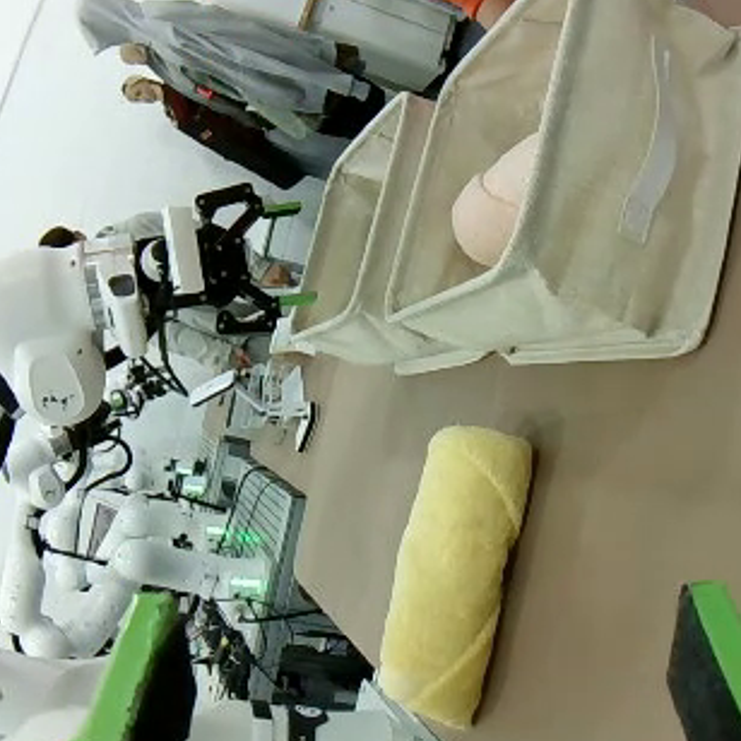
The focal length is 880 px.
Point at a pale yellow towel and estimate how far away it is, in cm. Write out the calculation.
Position in the image: (455, 573)
Edge pixels: (418, 713), (487, 430)
Span in pixels = sqrt((487 - 418)^2 + (713 - 430)^2) = 291 px
True span: about 21.1 cm
Distance = focal length * true span / span in pixels = 880 * 21.1 / 291 = 63.8 cm
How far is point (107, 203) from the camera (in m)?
4.586
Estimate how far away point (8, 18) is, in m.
4.376
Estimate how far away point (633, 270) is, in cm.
47.3
